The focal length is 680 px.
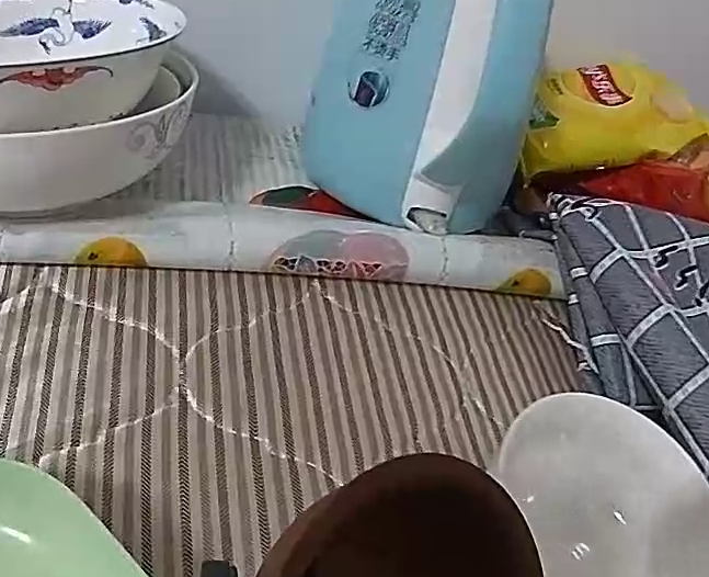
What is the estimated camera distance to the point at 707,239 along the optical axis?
42.0cm

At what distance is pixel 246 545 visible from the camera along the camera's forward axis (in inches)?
9.88

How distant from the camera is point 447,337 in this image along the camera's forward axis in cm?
38.1

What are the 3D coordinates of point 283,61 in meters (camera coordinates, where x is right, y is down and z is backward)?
(-0.050, -0.176, -0.499)

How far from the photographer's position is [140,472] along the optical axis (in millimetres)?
262

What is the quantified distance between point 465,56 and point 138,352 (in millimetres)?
232

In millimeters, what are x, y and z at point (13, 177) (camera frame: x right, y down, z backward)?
(-163, -60, -298)

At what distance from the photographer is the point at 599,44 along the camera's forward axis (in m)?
0.545

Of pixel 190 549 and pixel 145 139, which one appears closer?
pixel 190 549

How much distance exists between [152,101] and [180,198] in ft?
0.211

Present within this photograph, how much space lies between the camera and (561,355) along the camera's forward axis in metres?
0.400

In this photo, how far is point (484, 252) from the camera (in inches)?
15.86

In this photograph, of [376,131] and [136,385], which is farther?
[376,131]

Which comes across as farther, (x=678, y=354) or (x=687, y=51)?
(x=687, y=51)

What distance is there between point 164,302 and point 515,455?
191 mm

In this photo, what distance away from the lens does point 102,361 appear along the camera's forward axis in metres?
0.300

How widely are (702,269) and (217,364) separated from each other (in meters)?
0.324

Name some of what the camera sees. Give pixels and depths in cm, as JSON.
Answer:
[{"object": "white bowl", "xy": [615, 527], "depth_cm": 28.2}]
